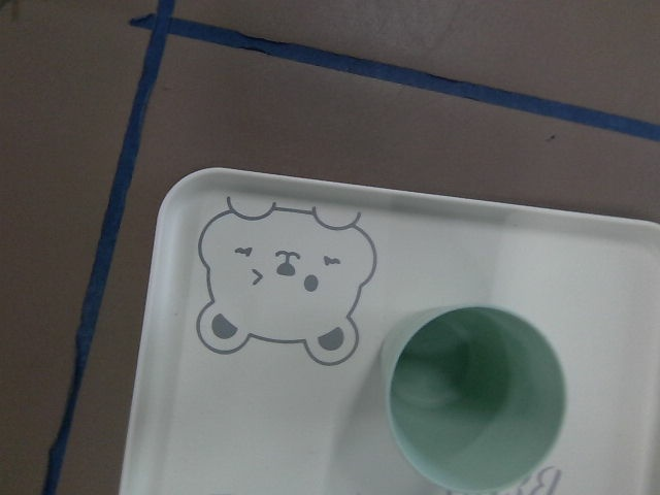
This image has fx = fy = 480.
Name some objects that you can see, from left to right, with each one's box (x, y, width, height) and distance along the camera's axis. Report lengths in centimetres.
- blue tape: [42, 0, 133, 495]; 27.5 cm
- white tray: [121, 169, 539, 326]; 27.5 cm
- blue tape: [130, 15, 530, 126]; 28.0 cm
- green cup: [381, 306, 184, 187]; 26.0 cm

